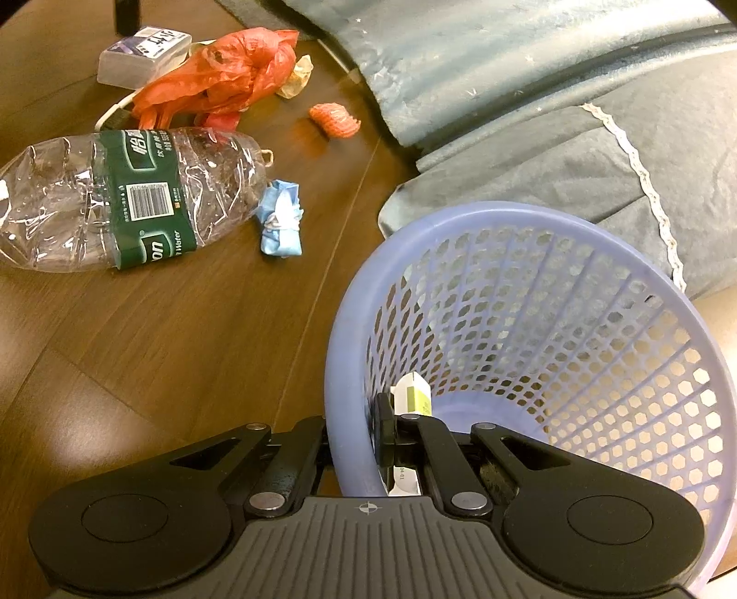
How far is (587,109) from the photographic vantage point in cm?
34.7

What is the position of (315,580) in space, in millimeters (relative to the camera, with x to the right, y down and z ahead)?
(-6, 39, 37)

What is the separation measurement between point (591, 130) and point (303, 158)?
0.396 m

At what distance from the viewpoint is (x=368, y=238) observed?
1.213ft

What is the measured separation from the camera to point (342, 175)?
391 mm

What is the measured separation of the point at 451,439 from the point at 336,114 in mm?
438

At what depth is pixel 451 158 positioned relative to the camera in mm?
594

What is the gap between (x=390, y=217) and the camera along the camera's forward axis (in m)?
0.448

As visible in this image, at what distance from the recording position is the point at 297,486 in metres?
0.060

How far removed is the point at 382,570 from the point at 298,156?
0.355 m

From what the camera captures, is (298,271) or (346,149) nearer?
(298,271)

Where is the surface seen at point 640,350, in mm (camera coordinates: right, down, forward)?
(200, 29, 170)

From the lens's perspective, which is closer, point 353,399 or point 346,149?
point 353,399

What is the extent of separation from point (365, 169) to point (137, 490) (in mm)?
486

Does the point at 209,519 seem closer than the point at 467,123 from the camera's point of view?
Yes

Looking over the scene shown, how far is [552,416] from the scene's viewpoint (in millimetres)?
233

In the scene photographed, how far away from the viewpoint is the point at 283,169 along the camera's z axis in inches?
11.52
